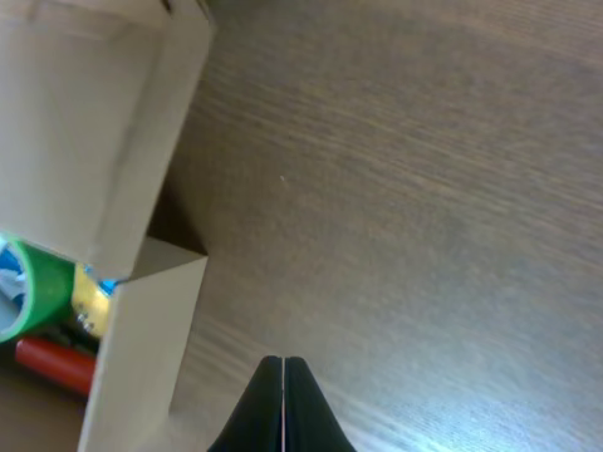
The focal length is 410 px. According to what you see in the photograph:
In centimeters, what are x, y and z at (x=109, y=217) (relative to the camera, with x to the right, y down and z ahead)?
(-9.6, -0.4, 20.0)

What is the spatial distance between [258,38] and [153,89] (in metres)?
0.107

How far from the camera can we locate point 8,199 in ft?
0.699

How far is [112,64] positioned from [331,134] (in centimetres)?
13.5

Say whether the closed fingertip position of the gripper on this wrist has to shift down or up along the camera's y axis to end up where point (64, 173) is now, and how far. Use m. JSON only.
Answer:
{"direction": "up", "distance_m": 0.062}

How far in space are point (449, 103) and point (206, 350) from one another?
23.7 centimetres

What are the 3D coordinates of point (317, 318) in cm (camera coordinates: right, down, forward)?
(1.1, 6.3, 28.0)

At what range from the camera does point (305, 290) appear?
0.920 ft

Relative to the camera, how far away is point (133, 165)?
0.199 metres

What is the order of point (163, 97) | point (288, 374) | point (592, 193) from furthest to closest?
point (592, 193), point (163, 97), point (288, 374)

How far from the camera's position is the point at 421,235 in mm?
261

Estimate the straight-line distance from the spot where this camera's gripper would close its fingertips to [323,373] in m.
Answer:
0.200

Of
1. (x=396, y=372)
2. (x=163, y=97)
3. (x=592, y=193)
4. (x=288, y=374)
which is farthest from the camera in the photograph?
(x=396, y=372)

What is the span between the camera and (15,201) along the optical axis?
0.212 m

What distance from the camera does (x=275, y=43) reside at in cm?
27.2

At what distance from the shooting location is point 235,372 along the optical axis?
297 millimetres

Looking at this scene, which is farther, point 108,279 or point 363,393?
point 363,393

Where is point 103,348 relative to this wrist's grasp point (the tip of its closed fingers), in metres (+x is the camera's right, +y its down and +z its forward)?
(-0.095, 0.027, 0.104)

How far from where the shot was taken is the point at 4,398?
0.279 m

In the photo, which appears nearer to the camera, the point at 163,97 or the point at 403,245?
the point at 163,97

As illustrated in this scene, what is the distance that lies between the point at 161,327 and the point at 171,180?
0.107 metres

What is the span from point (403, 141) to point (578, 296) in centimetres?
13.8

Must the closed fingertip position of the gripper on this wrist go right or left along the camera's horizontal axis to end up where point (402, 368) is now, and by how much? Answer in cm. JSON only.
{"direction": "right", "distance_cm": 7.0}

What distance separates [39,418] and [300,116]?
272 millimetres

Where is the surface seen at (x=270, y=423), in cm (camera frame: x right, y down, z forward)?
(-0.5, 3.1, 6.4)

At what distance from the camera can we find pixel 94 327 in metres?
0.301

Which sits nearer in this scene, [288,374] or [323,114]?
[288,374]
